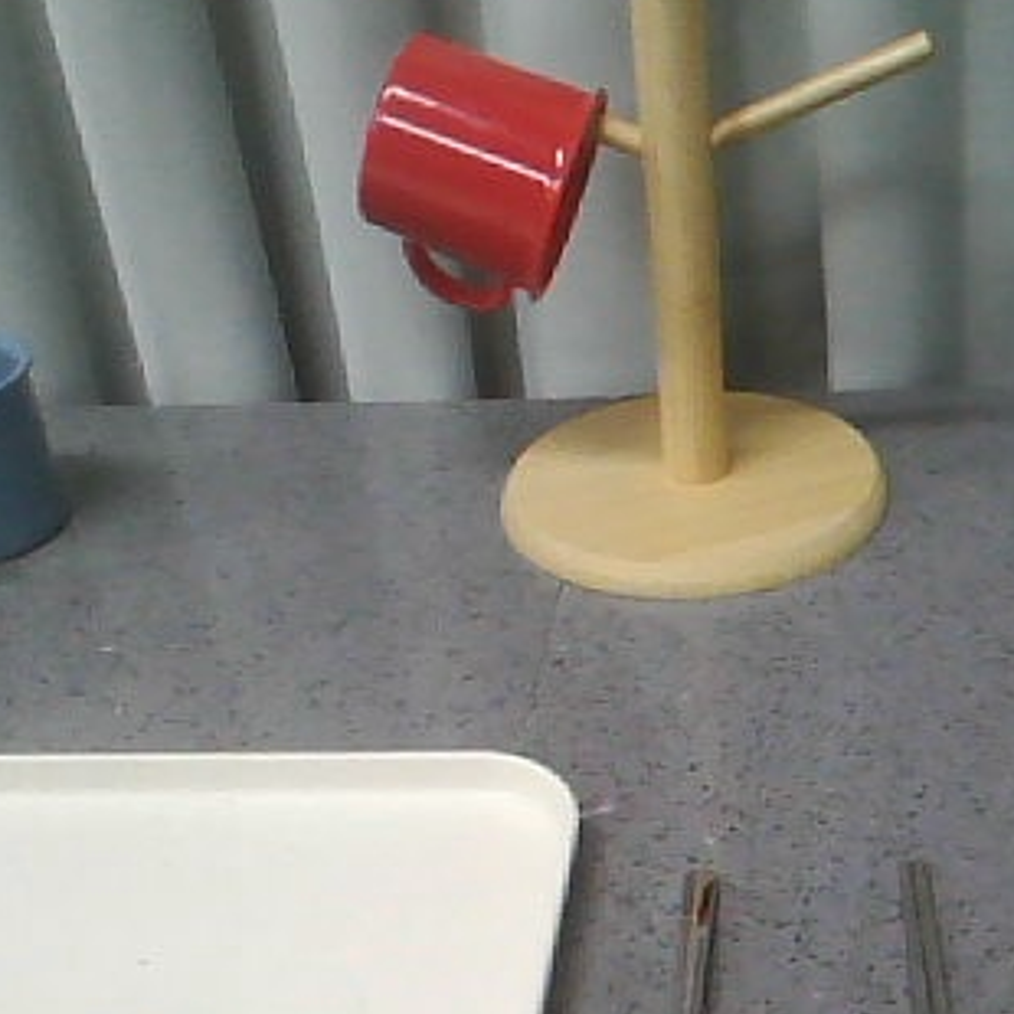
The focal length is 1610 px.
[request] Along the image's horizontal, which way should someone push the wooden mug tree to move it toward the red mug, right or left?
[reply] Left.
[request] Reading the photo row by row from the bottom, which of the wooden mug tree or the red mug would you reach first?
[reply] The wooden mug tree.
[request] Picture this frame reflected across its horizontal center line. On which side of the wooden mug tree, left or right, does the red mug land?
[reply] Left.
